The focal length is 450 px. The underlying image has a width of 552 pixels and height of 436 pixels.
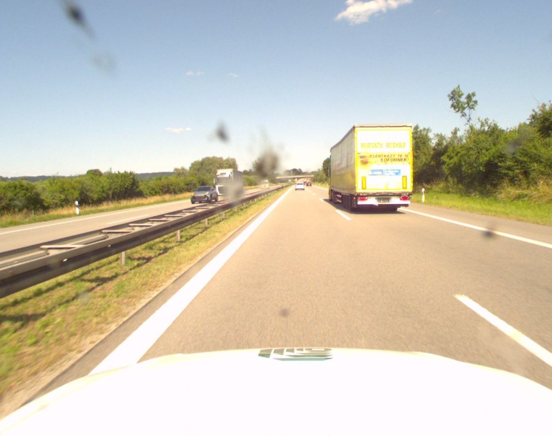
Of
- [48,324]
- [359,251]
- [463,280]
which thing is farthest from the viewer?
[359,251]

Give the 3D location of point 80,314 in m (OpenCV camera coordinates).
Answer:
(-2.30, 1.10, 5.47)

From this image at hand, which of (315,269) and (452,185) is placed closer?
(315,269)

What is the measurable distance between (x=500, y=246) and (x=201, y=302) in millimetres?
7359

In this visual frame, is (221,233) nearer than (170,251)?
No

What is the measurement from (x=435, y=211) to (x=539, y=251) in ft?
43.2

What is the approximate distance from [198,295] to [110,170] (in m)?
64.6

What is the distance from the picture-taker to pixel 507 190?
81.4 ft

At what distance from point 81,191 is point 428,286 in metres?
50.9

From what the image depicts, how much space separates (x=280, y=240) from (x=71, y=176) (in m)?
43.9

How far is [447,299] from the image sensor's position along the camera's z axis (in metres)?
5.73

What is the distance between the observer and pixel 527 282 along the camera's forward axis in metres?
6.56

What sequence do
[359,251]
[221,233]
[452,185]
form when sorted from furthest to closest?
[452,185], [221,233], [359,251]

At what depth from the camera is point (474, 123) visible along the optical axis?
110 ft

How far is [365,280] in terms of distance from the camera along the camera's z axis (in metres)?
6.97

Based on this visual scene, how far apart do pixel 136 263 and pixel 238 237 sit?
438cm

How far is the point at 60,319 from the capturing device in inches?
203

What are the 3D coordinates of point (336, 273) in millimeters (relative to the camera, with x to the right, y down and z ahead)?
(999, 888, 7466)

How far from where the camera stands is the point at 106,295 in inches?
243

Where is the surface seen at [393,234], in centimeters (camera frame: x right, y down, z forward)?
(334, 43, 1269)

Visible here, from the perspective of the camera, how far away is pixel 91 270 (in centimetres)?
817

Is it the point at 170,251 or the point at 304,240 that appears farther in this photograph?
the point at 304,240

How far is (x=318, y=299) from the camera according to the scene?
5877 mm
